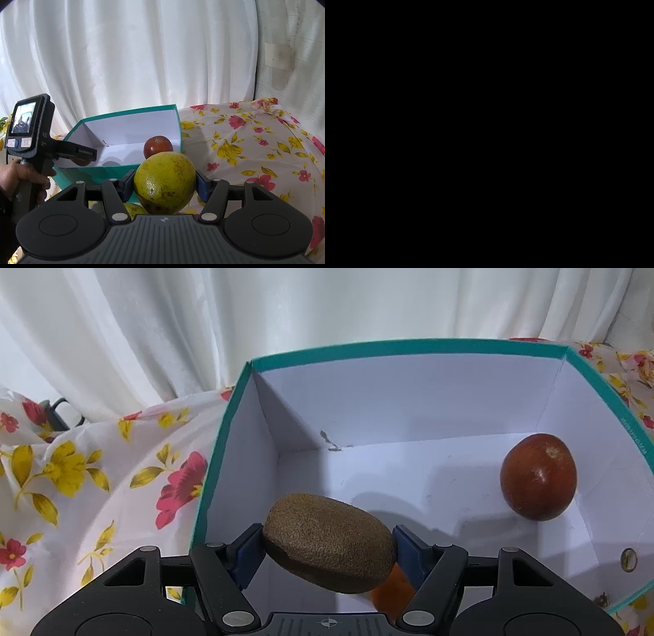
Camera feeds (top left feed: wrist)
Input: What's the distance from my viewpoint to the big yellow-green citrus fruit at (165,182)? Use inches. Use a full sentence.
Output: The estimated depth of the big yellow-green citrus fruit at (165,182) from the camera is 3.9in.
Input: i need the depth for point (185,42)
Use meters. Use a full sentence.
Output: In this image, the depth of point (185,42) is roughly 0.429m.
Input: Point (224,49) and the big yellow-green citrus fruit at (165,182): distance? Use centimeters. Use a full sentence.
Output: The distance separating point (224,49) and the big yellow-green citrus fruit at (165,182) is roughly 53.4cm.
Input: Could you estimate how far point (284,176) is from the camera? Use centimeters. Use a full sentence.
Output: The distance from the camera to point (284,176) is 25.5cm.
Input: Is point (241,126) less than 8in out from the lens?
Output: No.
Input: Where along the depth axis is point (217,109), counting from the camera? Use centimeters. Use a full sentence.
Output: Relative to the camera, point (217,109) sits at a depth of 54.4cm.
